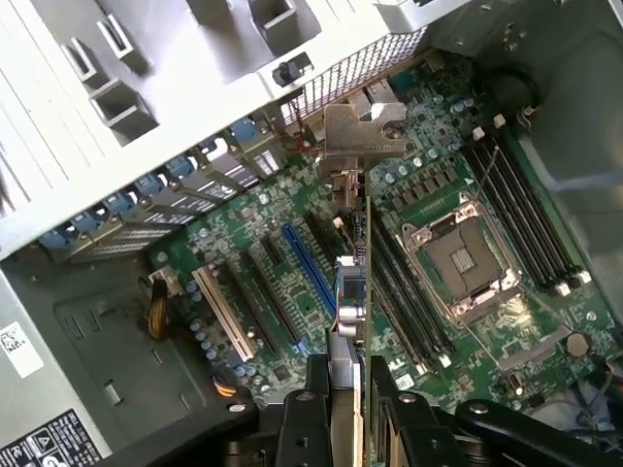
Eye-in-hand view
farther object (the gpu @ [360, 290] | the empty CPU socket @ [466, 263]): empty CPU socket
the point at [125, 285] depth (from camera) (centimetres): 30.3
distant one of the point at [516, 436], the point at [171, 65]: point at [171, 65]
the point at [71, 173] camera depth (centimetres): 36.9
the point at [4, 112] camera depth (centimetres): 36.9
depth of the point at [10, 187] (centimetres): 36.8
measured distance the gpu @ [360, 290] to the point at [125, 285] (centimetres): 22.4
the point at [373, 278] depth (from camera) (centimetres): 34.1
